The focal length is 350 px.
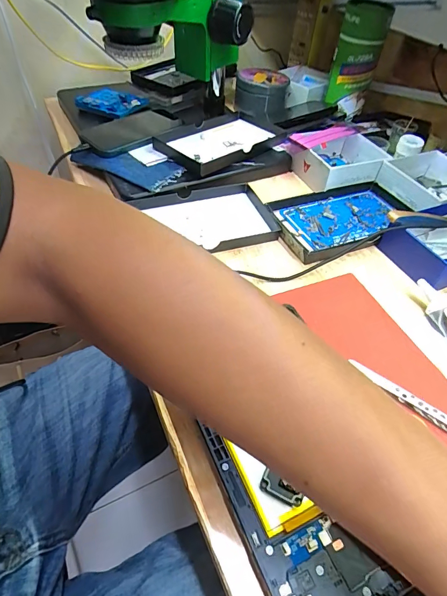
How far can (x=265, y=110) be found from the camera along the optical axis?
0.644 meters

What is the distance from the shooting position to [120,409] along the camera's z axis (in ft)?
1.547

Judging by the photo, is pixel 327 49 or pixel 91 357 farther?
pixel 327 49

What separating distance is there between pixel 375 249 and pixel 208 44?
1.172 ft

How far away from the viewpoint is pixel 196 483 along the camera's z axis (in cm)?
24.2

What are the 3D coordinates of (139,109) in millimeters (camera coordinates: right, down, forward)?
(-134, -301, 566)

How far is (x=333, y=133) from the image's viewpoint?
0.502 meters

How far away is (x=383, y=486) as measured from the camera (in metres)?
0.119

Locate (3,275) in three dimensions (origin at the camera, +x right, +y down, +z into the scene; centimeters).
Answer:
(-8.8, -0.9, 14.1)

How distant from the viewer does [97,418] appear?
0.443 metres

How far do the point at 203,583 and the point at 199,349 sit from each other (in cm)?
28.4

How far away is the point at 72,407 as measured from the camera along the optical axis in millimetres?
446

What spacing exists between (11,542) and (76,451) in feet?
0.327

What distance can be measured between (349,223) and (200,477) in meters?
0.332

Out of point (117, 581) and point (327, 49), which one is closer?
point (117, 581)

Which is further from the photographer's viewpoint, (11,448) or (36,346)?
(36,346)

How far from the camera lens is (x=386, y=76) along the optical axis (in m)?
0.674

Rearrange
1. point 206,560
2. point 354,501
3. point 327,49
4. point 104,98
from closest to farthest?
point 354,501
point 206,560
point 104,98
point 327,49

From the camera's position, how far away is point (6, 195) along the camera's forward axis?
150 millimetres

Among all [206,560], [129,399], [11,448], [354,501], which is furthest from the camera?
[129,399]

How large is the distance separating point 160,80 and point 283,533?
0.679 meters

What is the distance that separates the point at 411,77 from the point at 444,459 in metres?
0.696

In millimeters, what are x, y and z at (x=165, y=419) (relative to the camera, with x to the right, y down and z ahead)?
(-44, 92, 268)
